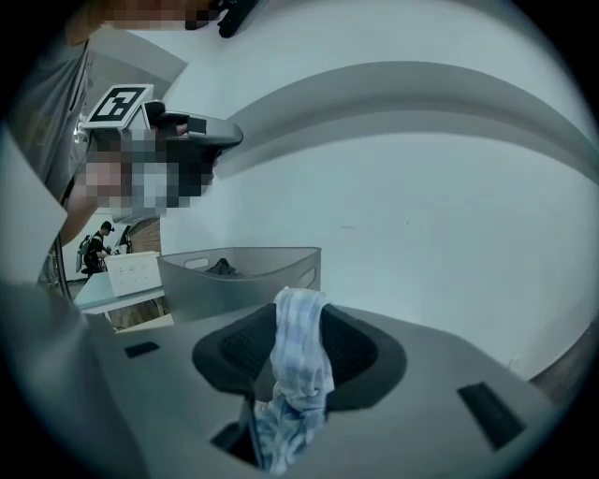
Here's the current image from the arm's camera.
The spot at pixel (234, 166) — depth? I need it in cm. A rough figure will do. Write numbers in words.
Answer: Fifty-nine centimetres
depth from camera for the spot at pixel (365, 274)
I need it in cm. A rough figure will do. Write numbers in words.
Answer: Forty centimetres
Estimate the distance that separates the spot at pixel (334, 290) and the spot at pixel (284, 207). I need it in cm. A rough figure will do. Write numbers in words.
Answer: Thirty-three centimetres
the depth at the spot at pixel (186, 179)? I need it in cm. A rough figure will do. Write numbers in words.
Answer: Fifteen centimetres
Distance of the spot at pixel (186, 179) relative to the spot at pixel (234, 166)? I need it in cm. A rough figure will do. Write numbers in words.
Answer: Fifty-four centimetres
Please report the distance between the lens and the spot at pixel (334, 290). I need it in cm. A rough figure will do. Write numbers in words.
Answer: Forty-five centimetres
